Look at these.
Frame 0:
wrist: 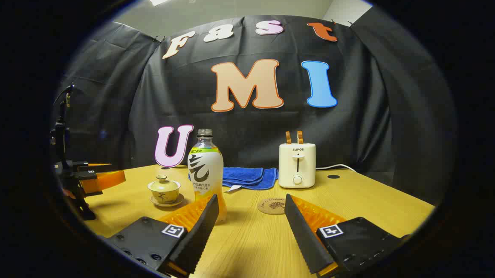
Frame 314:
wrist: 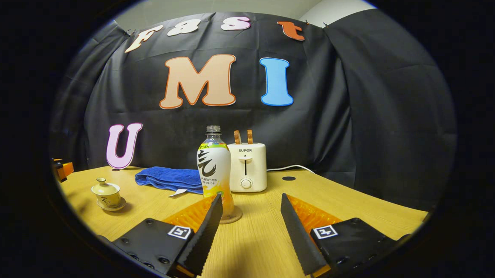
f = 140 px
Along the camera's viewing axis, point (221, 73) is 61.3 centimetres out.
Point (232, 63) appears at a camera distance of 62.4 centimetres.
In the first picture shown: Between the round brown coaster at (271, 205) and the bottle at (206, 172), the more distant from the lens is the round brown coaster.
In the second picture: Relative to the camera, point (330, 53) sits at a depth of 59.7 centimetres.
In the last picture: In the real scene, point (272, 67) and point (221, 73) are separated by 27.3 centimetres, point to point.
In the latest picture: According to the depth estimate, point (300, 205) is 10.8 centimetres from the camera.
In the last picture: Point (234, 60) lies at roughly 62.0 centimetres from the camera.
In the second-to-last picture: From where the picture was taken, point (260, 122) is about 68.9 centimetres away.
